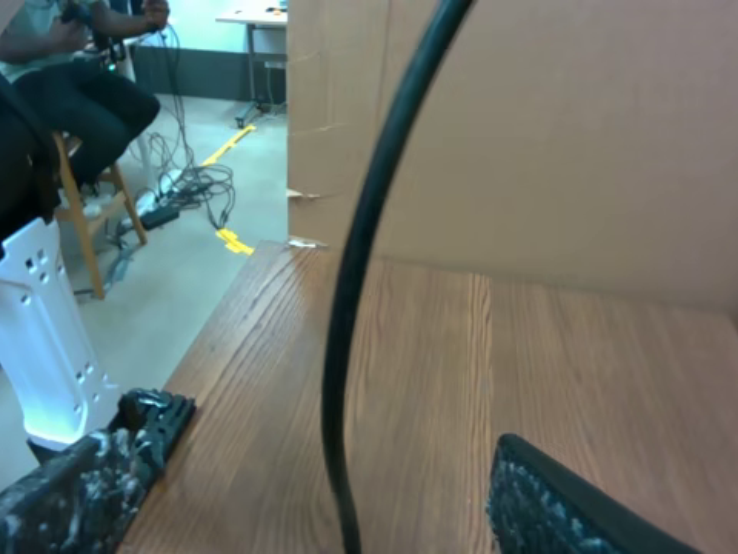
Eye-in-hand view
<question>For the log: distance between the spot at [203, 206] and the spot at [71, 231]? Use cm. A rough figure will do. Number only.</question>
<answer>74</answer>
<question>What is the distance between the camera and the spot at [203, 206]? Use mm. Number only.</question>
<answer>2798</answer>
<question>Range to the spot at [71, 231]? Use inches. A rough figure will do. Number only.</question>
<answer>89</answer>
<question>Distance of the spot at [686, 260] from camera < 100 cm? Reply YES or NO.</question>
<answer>YES</answer>
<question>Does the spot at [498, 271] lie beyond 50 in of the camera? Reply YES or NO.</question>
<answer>NO</answer>
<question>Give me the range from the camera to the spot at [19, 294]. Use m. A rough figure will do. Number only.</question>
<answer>0.30</answer>
